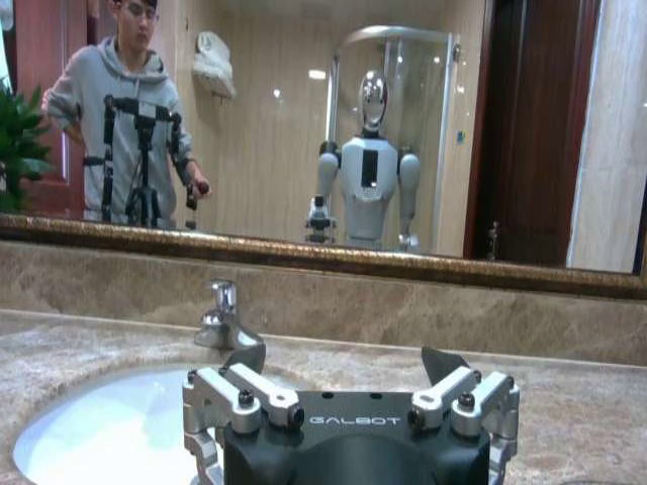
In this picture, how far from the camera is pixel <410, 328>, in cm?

36.6

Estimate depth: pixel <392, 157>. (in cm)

74.4

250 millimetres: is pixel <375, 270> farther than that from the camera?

Yes.

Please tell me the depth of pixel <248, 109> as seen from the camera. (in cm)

303.2

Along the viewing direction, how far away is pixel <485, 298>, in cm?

35.6

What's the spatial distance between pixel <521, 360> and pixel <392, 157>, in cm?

46.1

